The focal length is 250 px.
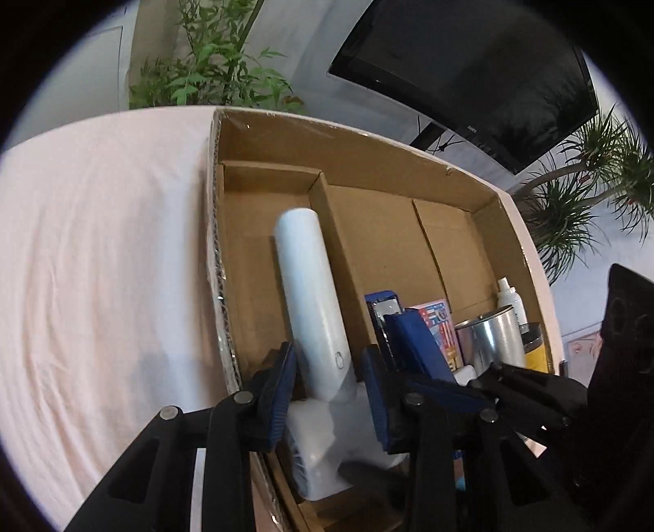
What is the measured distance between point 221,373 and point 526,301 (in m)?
0.450

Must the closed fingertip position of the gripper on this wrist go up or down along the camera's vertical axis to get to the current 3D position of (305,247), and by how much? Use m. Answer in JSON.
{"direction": "up", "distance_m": 0.056}

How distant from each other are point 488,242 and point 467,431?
0.426 meters

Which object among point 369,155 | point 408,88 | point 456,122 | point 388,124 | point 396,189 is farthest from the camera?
point 388,124

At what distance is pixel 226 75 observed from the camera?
17.35 inches

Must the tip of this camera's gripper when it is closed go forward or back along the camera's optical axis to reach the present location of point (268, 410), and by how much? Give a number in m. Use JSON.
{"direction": "back", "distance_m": 0.058}

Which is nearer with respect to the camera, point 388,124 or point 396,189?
point 396,189

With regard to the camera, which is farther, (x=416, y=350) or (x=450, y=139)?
(x=450, y=139)

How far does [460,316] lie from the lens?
294 mm

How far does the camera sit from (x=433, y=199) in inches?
13.85

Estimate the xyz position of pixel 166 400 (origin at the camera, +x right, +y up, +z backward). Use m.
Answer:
(-0.115, -0.085, -0.140)

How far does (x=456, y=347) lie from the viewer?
8.88 inches

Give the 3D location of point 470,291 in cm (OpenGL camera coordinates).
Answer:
(20.5, -1.5, -32.4)

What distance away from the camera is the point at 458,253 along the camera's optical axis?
34.3 cm

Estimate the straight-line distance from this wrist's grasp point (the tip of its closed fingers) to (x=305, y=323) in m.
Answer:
0.022

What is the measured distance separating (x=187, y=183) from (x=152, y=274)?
98 millimetres

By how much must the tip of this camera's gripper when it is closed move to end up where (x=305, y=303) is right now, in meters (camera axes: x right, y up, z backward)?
(-0.013, 0.022, -0.018)

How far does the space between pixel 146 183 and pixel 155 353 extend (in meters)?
0.158

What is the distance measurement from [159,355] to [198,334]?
0.117 feet

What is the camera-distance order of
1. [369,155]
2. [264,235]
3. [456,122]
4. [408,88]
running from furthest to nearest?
[456,122], [408,88], [369,155], [264,235]

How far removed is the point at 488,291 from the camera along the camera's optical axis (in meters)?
0.352

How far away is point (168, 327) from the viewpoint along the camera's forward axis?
15.9cm

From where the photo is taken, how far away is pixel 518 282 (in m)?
0.347

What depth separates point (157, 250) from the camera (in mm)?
174

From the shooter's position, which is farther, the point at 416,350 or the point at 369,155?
the point at 369,155

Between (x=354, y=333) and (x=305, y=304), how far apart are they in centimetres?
4.7

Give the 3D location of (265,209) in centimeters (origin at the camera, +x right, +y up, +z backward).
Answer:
(-5.5, 6.4, -21.5)
